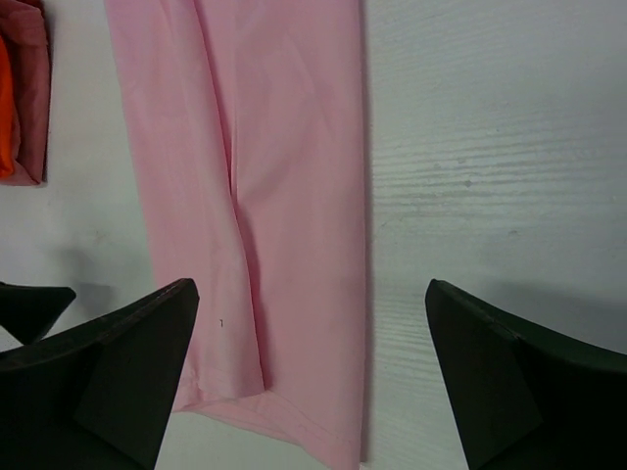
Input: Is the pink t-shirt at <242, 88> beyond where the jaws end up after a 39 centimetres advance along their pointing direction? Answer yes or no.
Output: no
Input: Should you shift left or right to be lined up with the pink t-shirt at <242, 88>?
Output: left
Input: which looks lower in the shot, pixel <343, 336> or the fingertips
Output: pixel <343, 336>
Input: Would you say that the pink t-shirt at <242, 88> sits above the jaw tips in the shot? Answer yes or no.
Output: yes
